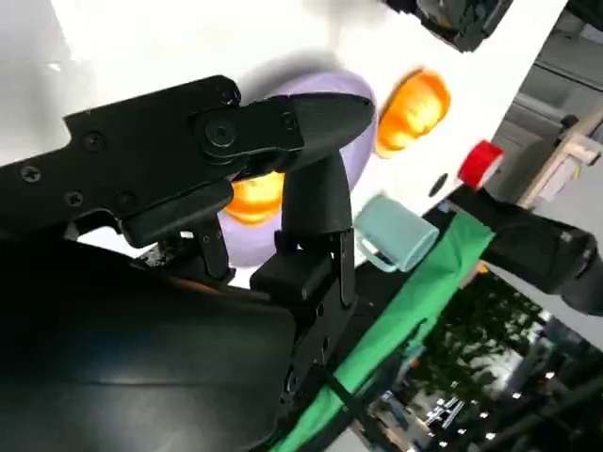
What's the range from the camera to the spot at pixel column 555, row 283? Give it in inches.
49.9 in.
checking depth order, the spot at pixel column 379, row 180 or the spot at pixel column 295, row 35 nearer the camera?
The spot at pixel column 295, row 35.
Out of the spot at pixel column 461, row 324 and the spot at pixel column 368, row 370, which is closer in?
The spot at pixel column 368, row 370.
How much distance separates the camera from the spot at pixel column 393, row 280? Give it in inches.
40.1 in.
Looking at this photo, what's the depth of the spot at pixel column 442, row 427? Give it in inches.
180.7 in.
